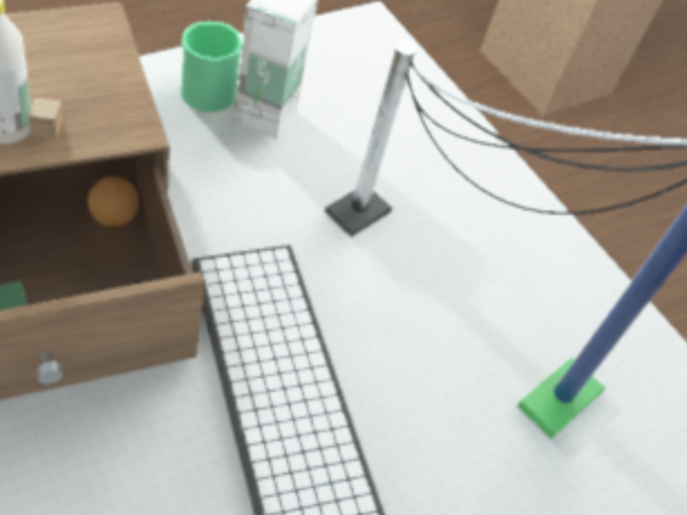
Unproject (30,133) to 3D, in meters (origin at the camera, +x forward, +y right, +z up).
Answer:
(0.938, -0.353, 0.139)

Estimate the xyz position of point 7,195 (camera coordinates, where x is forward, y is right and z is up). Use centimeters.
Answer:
(105.4, -42.4, 7.7)

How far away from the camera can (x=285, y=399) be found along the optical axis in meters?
0.97

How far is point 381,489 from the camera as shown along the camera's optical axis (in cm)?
94.6

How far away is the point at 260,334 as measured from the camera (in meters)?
1.01

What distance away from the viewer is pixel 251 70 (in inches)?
45.55

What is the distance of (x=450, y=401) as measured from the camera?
1026 millimetres

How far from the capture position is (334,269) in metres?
1.11

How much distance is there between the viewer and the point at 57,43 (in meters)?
1.04

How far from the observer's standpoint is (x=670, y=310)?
2.21 meters

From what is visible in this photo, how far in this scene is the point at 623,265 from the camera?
2273mm

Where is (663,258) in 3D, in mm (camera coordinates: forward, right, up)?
(828, 288, 1)
